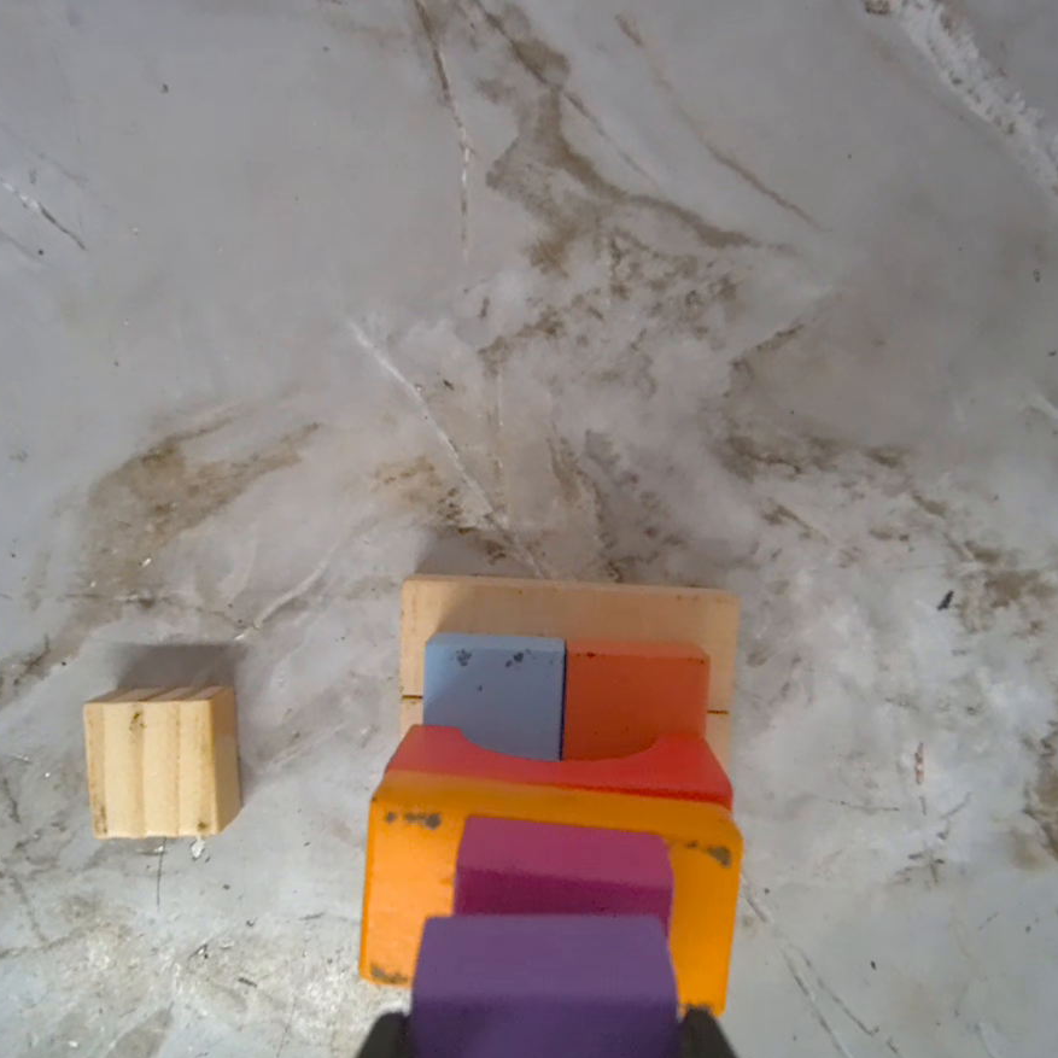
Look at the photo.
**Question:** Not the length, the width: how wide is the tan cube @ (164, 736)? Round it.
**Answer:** I'd estimate 3 centimetres.

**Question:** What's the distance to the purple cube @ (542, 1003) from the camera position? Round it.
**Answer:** The depth is 9 centimetres.

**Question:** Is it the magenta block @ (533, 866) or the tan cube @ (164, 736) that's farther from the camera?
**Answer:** The tan cube is the more distant one.

